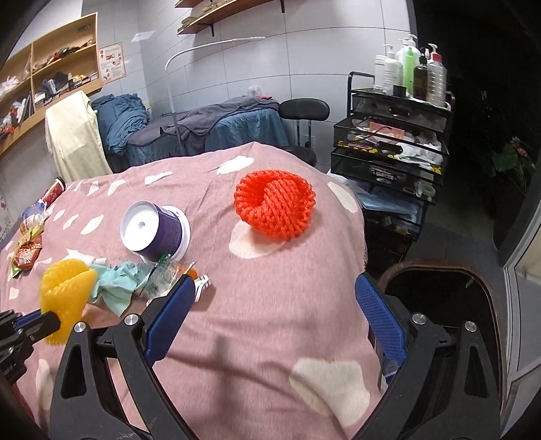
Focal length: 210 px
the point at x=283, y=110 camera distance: 114.2 cm.
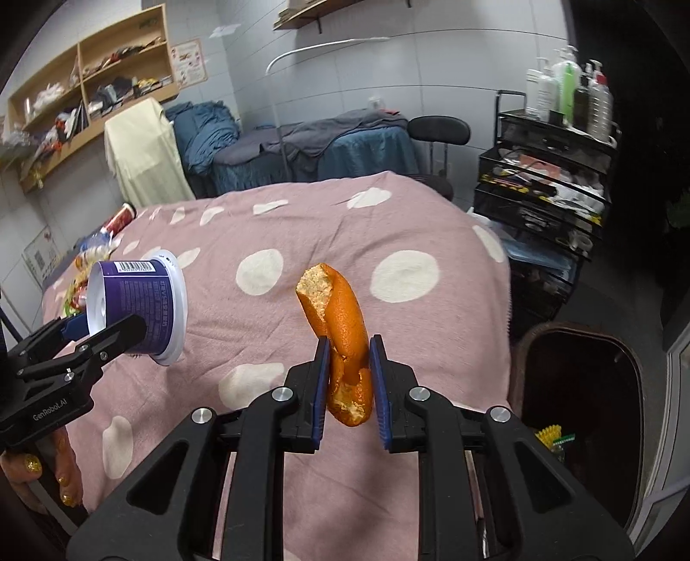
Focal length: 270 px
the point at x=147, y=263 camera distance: 14.5 cm.
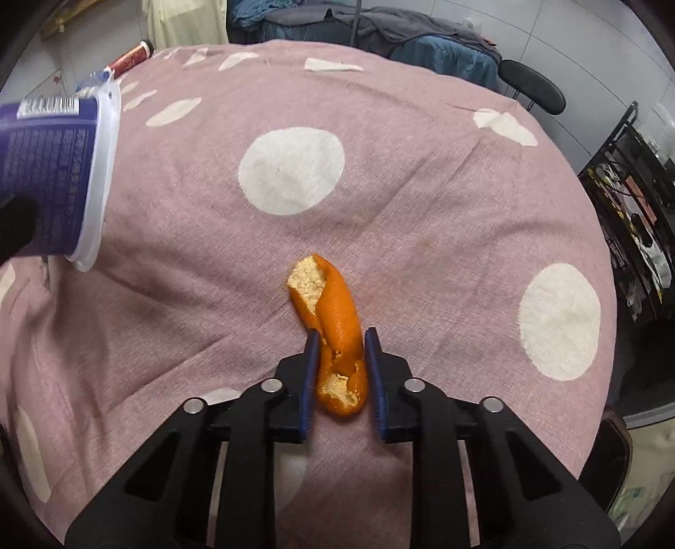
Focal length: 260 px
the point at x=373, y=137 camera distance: 16.0 cm.
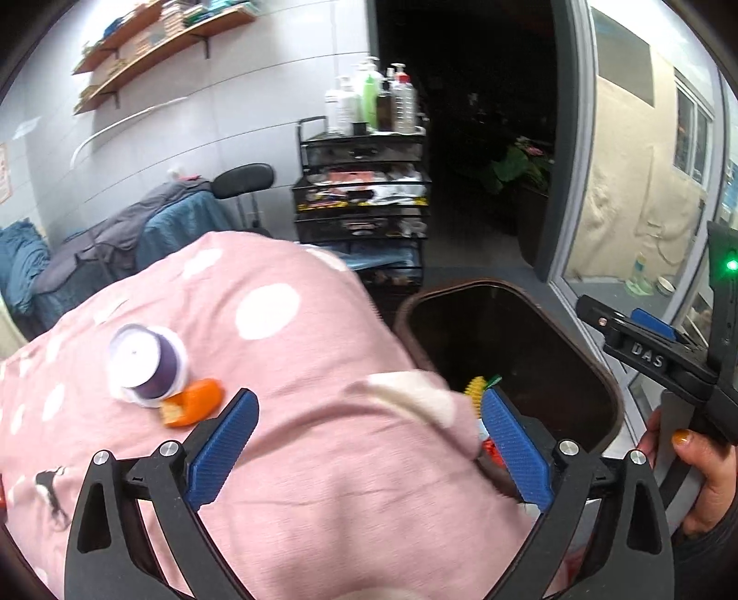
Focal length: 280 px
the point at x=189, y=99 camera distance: 87.1 cm.
